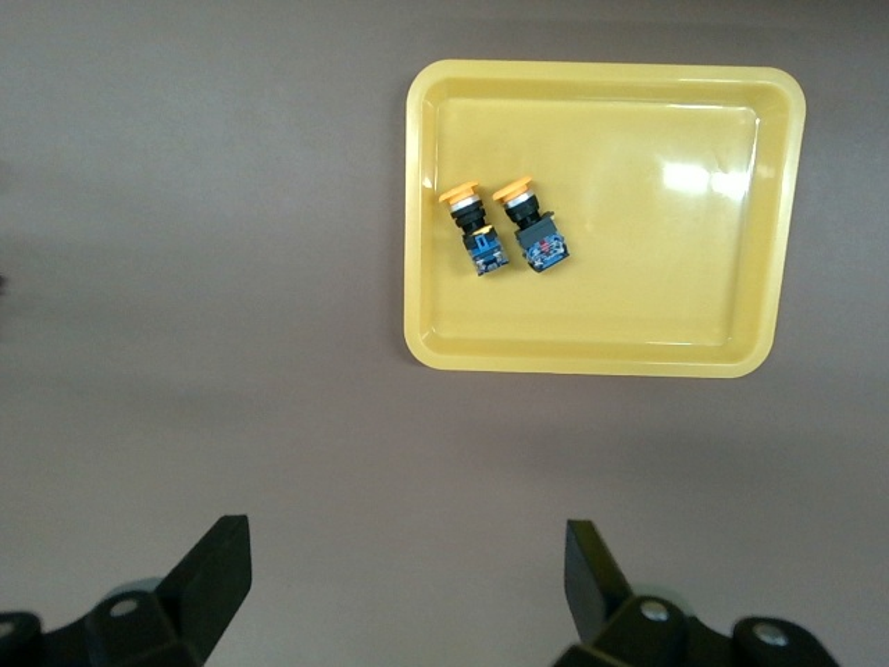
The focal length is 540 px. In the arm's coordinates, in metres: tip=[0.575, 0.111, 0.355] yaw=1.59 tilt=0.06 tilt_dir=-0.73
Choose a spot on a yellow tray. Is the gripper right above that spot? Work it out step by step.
Yellow tray: at (604, 355)
Spot straight below the gripper: (446, 341)
Gap right in the image ≈ 0.146 m
Gap up in the image ≈ -0.012 m
Image right, in the arm's axes = (cos(yaw), sin(yaw)) = (cos(1.59), sin(1.59)) = (-0.019, 1.000)
Image up, in the arm's axes = (-sin(yaw), cos(yaw)) = (-1.000, -0.019)
Move = gap right × image right + gap up × image up = 0.146 × (-0.019, 1.000) + (-0.012) × (-1.000, -0.019) = (0.009, 0.146) m
New position = tip + move = (0.575, 0.111) + (0.009, 0.146) = (0.584, 0.257) m
Distance to move = √(0.009² + 0.146²) = 0.146 m
Lined up (within 0.02 m)? 0.146 ≥ 0.02, so no
